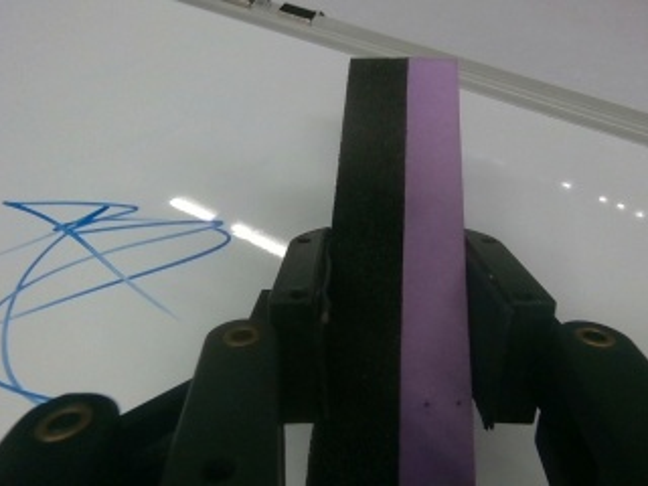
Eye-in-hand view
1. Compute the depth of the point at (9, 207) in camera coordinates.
17.2 centimetres
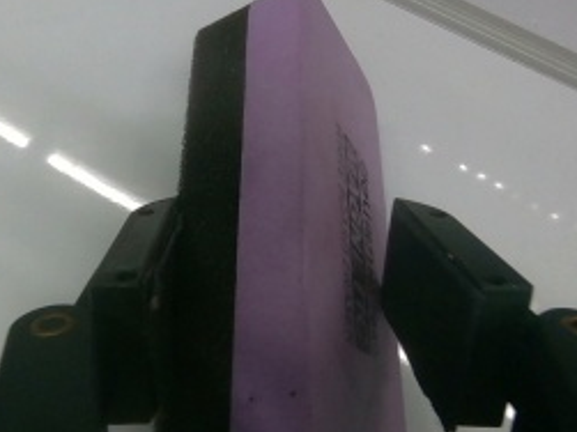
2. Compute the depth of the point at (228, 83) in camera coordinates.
10.4 centimetres
